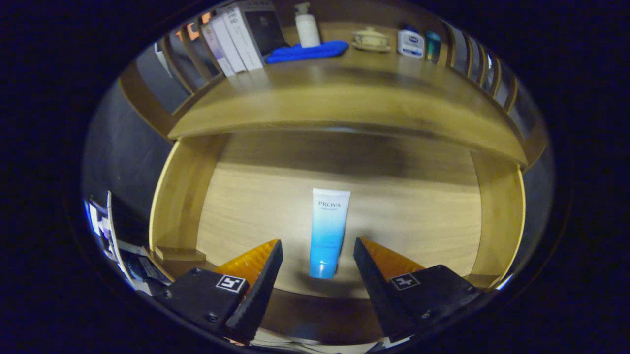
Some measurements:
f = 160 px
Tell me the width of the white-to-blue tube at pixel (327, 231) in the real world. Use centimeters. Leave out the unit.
3.9
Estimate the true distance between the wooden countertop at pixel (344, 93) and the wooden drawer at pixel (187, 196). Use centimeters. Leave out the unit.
27.8
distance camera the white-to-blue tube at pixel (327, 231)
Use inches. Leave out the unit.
7.1
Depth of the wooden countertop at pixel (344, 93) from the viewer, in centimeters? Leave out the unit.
11.9
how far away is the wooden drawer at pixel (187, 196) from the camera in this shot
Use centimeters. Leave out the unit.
19.1
